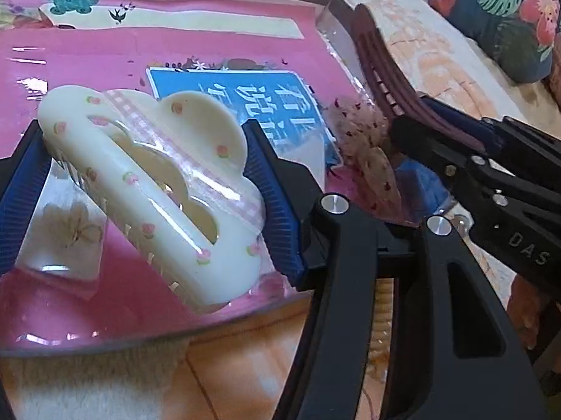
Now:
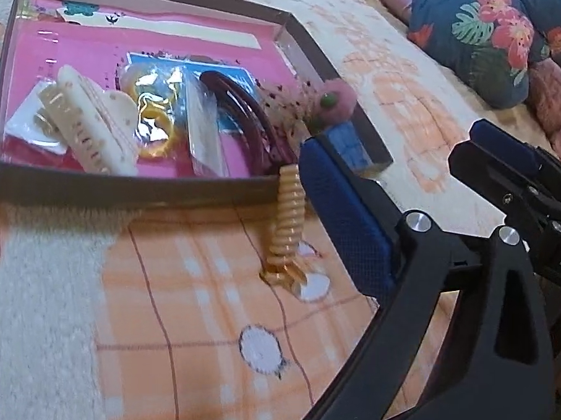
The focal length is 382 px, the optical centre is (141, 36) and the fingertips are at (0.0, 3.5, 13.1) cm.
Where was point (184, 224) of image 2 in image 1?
[256, 331]
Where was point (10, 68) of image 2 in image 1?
out of view
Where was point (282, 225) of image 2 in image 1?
[378, 319]
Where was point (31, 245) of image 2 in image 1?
[56, 410]
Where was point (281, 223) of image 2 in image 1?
[377, 317]
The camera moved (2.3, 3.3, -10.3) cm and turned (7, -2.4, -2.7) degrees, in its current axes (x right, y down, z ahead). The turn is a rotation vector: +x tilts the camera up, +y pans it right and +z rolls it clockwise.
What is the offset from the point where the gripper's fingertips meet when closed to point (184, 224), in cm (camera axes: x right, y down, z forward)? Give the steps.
Same point in image 1: (256, 331)
Lens distortion: too large to triangulate
Depth ≈ 20.9 cm
Right of the camera ≈ 2.5 cm
Down from the camera ≈ 11.3 cm
From the fingertips = (right, down, depth) - fingertips = (2.5, 11.3, 20.9) - (0.0, 3.5, 13.1) = (2.5, 7.8, 7.8) cm
Between the fingers? no
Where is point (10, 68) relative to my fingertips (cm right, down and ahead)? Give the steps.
Same point in image 1: out of view, so can't triangulate
Depth ≈ 25.5 cm
Right of the camera ≈ -9.1 cm
Down from the camera ≈ 2.2 cm
From the fingertips = (right, down, depth) - fingertips = (-9.1, 2.2, 25.5) - (0.0, 3.5, 13.1) = (-9.1, -1.3, 12.4) cm
Between the fingers? no
